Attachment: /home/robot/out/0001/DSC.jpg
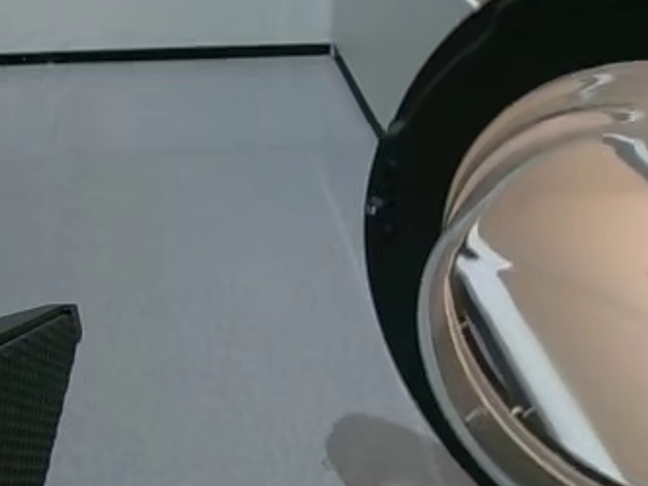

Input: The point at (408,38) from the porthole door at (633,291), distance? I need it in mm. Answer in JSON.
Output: {"result_mm": 935}
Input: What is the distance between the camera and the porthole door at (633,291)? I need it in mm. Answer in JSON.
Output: {"result_mm": 402}
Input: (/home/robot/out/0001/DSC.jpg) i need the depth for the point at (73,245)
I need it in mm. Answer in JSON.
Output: {"result_mm": 1112}
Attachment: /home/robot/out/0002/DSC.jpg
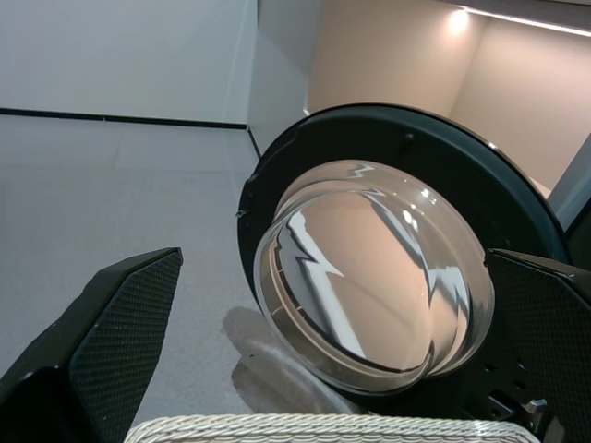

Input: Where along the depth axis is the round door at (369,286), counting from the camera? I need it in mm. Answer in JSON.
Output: {"result_mm": 398}
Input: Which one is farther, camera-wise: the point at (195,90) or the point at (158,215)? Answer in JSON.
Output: {"result": "point at (195,90)"}
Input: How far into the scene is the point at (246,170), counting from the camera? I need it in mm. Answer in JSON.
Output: {"result_mm": 1455}
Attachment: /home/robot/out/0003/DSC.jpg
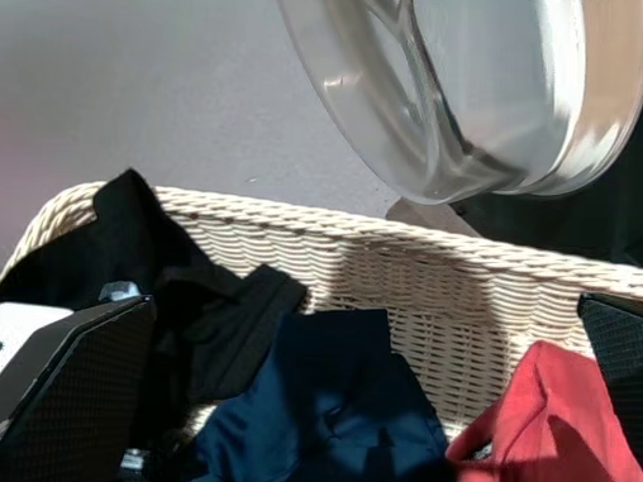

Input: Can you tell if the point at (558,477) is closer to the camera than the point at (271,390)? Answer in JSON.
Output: {"result": true}
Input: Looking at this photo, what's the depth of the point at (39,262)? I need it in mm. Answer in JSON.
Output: {"result_mm": 277}
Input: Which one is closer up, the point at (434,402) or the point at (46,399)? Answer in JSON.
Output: {"result": "point at (46,399)"}
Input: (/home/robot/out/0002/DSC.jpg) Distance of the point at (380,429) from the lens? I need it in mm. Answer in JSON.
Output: {"result_mm": 346}
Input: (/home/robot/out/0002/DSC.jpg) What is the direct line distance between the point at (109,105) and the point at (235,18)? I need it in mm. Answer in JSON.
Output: {"result_mm": 653}
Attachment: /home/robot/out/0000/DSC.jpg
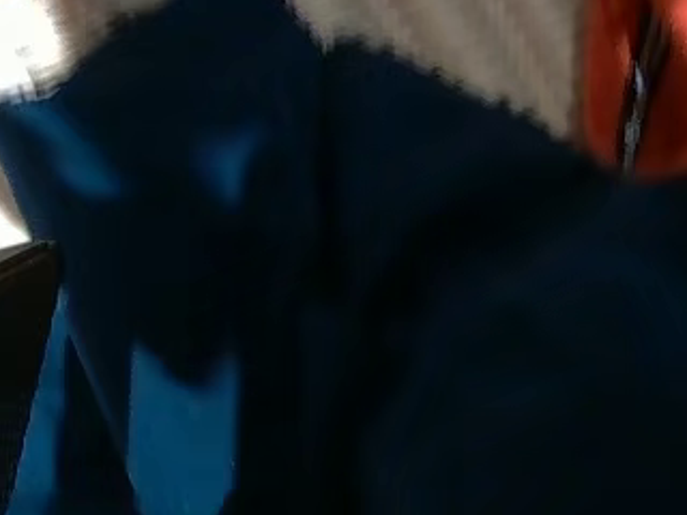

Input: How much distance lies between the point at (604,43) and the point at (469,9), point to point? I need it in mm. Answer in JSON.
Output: {"result_mm": 30}
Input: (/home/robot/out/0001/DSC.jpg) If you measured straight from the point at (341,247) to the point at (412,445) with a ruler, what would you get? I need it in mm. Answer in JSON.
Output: {"result_mm": 380}
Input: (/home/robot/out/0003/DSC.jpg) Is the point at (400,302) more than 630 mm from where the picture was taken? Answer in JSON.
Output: {"result": false}
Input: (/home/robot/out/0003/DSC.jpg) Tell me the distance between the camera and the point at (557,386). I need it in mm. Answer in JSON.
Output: {"result_mm": 246}
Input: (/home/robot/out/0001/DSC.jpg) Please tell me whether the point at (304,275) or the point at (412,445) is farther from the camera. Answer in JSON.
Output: {"result": "point at (304,275)"}
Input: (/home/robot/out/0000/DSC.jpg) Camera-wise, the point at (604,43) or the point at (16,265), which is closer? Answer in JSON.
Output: {"result": "point at (16,265)"}
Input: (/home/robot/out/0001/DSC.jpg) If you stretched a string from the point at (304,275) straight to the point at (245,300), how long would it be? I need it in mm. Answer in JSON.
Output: {"result_mm": 101}
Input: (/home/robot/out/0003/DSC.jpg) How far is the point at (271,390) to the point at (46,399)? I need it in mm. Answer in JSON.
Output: {"result_mm": 217}
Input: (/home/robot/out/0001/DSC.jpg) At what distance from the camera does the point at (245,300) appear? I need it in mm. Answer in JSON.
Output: {"result_mm": 1038}
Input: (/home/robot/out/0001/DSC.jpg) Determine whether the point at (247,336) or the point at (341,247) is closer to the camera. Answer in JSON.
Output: {"result": "point at (247,336)"}
